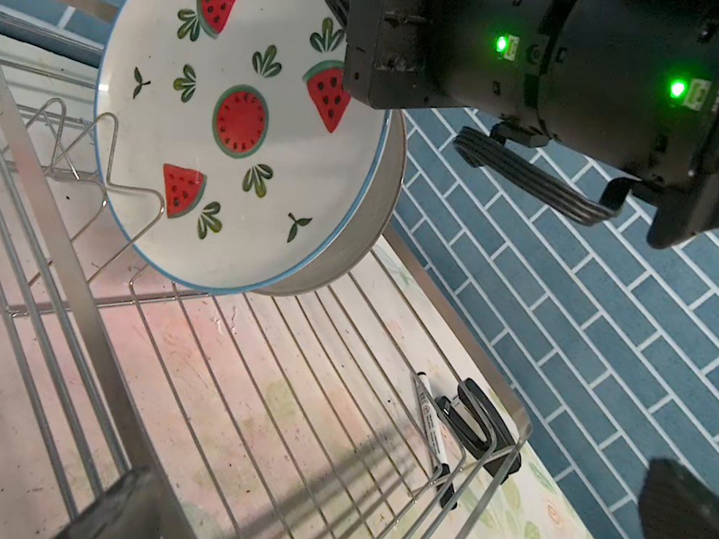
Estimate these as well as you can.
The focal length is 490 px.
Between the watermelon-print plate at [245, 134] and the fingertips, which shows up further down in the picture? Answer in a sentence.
The fingertips are further down in the picture.
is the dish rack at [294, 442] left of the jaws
yes
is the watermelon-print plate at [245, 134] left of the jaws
yes
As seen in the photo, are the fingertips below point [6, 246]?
Yes.
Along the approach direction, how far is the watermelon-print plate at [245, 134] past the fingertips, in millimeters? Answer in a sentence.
The forward distance from the fingertips along the tool axis to the watermelon-print plate at [245, 134] is 216 millimeters.
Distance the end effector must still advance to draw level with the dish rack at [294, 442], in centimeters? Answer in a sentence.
The fingertips would draw level with the dish rack at [294, 442] after a forward move of 18.9 centimeters.
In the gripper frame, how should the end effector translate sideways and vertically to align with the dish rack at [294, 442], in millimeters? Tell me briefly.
You'd move 74 millimeters to the left and 225 millimeters down.
